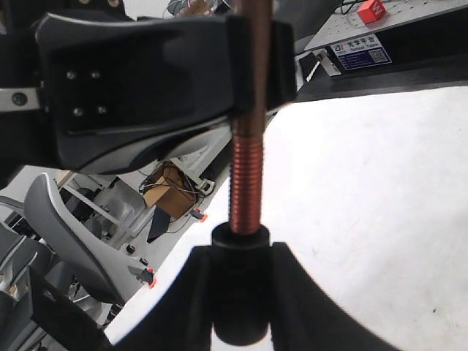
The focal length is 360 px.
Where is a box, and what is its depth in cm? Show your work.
Location: (174, 201)
Endpoints: (153, 173), (181, 216)
Apparent size = √((181 - 153)² + (216 - 173)²) = 51 px
Actual size ≈ 43.3 cm
Depth = focal length × actual size / apparent size = 360 × 43.3 / 51 = 305.6 cm
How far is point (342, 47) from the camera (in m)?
0.761
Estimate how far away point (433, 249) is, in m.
0.351
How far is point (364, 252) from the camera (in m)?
0.401
